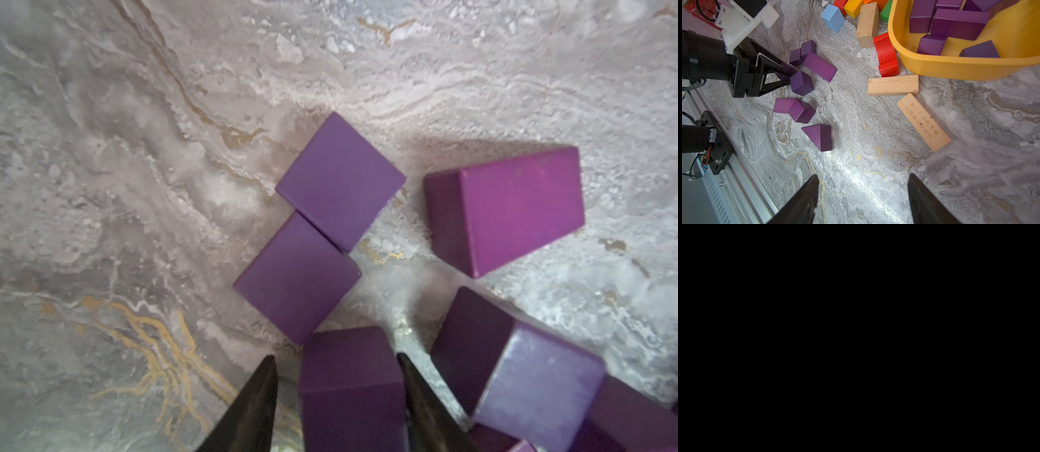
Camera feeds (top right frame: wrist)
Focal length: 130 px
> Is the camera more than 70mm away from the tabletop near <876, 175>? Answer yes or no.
Yes.
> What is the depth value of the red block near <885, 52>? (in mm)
Roughly 204mm from the viewpoint.
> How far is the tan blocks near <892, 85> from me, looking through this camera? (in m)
0.189m from the camera.
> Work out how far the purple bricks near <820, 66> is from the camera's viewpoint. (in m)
About 0.247m.
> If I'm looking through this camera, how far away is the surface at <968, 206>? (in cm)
Approximately 14.5cm.
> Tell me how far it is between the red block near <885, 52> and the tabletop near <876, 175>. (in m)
It comes to 0.178m.
